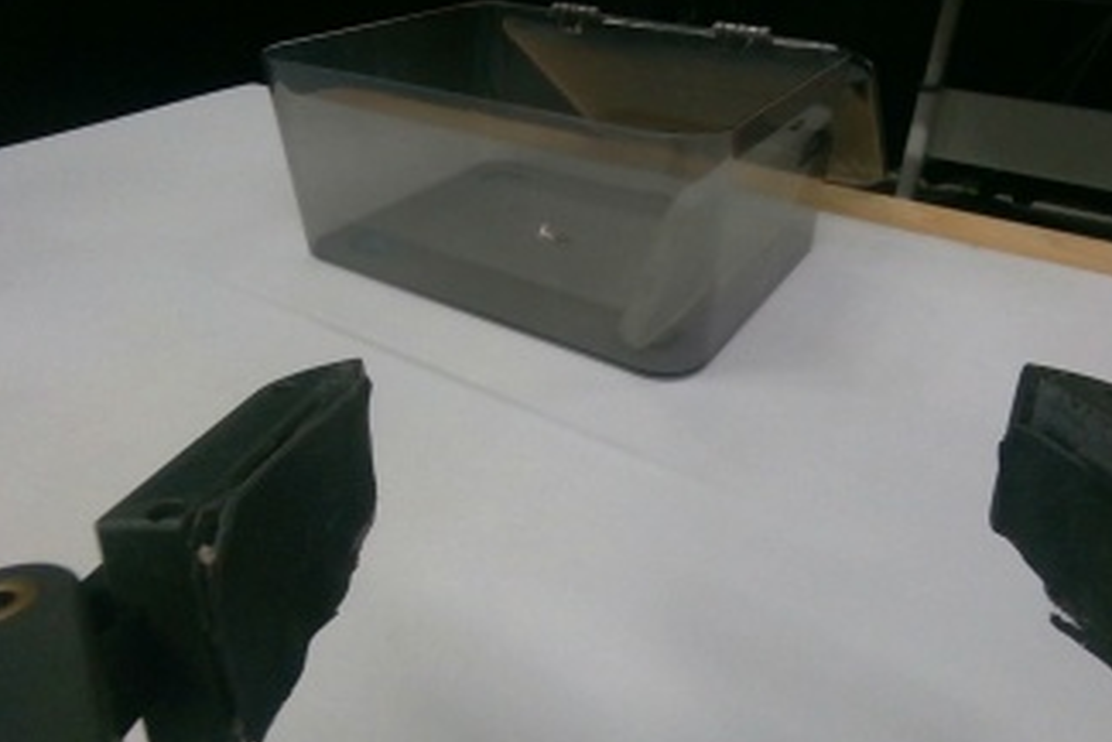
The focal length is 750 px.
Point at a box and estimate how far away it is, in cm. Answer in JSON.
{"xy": [556, 159], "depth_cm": 26.7}
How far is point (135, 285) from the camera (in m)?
0.356
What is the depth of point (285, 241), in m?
0.397
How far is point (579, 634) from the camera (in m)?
0.200
